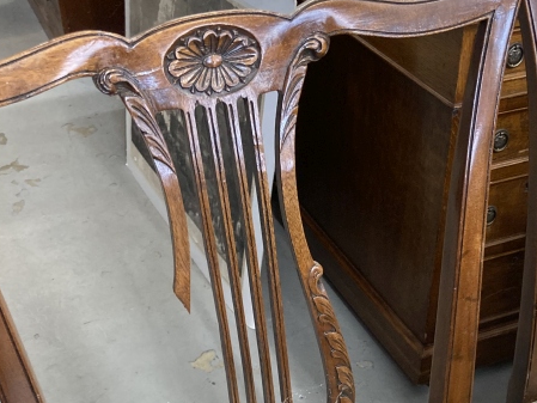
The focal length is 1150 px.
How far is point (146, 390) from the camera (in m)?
1.862
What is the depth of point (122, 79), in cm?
90.7
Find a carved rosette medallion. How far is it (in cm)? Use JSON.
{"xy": [213, 60], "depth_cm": 92.4}
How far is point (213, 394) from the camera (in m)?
1.849
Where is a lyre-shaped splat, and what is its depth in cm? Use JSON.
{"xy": [223, 213], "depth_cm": 99.6}
